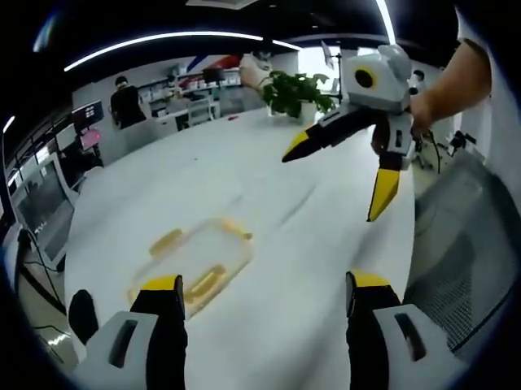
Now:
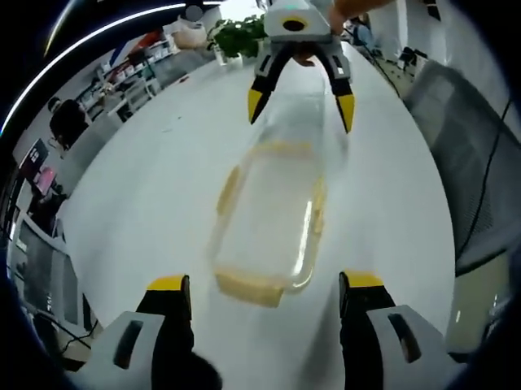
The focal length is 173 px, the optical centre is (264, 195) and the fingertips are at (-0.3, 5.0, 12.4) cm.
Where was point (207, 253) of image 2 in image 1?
[137, 273]
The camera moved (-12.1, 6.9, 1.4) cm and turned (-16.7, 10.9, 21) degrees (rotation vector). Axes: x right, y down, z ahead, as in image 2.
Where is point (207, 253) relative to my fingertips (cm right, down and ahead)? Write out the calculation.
Match in image 1: (137, 273)
Lens distortion: too large to triangulate
Estimated depth: about 18.1 cm
Right of the camera: about -6.4 cm
Down from the camera: about 6.5 cm
From the fingertips = (right, down, depth) - fingertips = (-6.4, 6.5, 18.1) - (-0.3, 5.0, 12.4) = (-6.1, 1.5, 5.7) cm
If I closed now, would that point be between the fingertips? no
